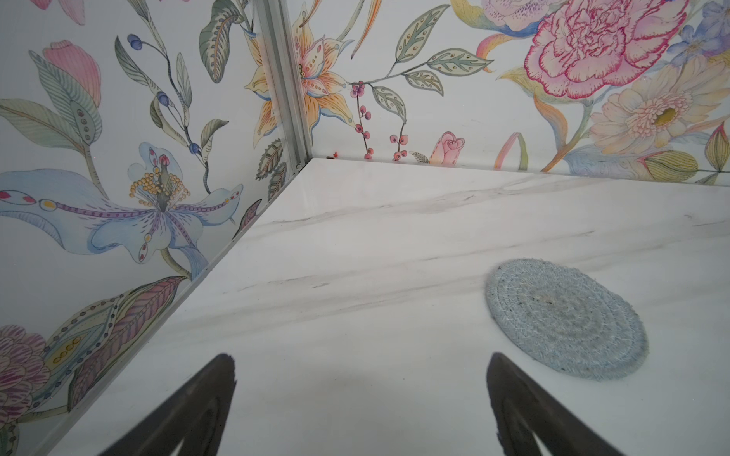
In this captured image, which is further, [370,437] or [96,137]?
[96,137]

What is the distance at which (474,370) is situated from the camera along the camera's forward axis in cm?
19.2

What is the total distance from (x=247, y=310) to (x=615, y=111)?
0.532 meters

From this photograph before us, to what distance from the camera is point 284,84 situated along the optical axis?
439 mm

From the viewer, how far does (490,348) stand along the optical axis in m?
0.203

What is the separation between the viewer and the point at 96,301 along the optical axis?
240mm

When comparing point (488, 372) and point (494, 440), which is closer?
point (488, 372)

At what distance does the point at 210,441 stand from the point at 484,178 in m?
0.404

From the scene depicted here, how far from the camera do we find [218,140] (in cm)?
34.8

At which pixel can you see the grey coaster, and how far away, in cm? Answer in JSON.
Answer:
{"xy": [564, 317], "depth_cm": 21.8}

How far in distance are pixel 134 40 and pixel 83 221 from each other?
0.536 feet

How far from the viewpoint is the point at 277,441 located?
0.544 ft

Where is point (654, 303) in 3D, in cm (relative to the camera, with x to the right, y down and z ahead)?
(24.1, 5.9, 22.4)

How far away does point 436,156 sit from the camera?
46.9 cm

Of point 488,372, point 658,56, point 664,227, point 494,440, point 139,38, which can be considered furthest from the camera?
point 658,56

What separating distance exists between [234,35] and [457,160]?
0.384 m

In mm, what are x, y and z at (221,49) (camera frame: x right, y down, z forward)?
(-187, -217, 332)

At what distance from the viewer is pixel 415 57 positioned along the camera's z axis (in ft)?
1.300
